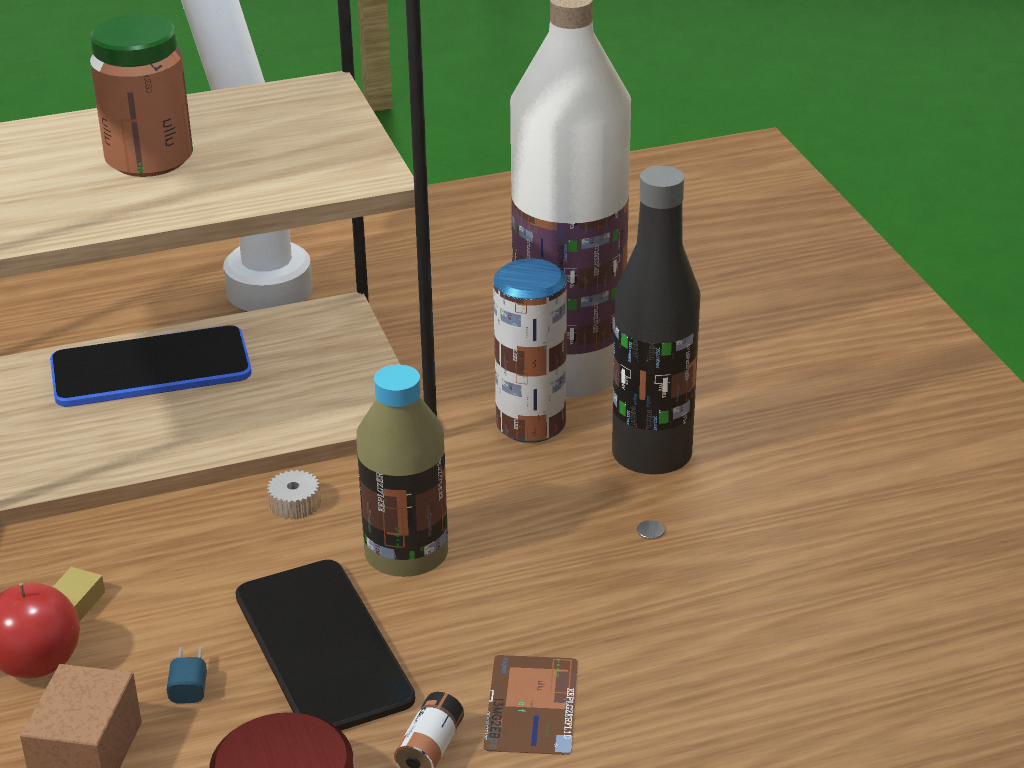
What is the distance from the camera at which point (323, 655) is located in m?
1.248

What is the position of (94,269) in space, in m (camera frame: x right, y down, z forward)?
(-0.360, -0.099, 1.666)

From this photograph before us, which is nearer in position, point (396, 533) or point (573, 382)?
point (396, 533)

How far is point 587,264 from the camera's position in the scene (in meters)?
1.433

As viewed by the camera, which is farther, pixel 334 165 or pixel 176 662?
pixel 334 165

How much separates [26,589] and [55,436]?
0.231m

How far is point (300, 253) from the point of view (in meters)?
1.616

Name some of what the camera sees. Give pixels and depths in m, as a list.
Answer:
- box (83,720): 1.151 m
- coin (650,529): 1.361 m

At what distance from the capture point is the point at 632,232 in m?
1.708

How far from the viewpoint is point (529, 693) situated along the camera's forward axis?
4.027 ft

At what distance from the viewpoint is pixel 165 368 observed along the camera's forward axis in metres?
1.499

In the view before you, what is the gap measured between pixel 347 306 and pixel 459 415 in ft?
0.546

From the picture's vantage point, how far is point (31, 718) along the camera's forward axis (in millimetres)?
1153

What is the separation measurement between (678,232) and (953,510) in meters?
0.284

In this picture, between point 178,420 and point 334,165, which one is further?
point 178,420

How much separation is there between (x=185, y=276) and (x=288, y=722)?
594 mm

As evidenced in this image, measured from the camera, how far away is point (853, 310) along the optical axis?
5.244 ft

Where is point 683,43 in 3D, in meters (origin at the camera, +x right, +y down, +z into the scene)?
(0.354, -0.702, 3.984)
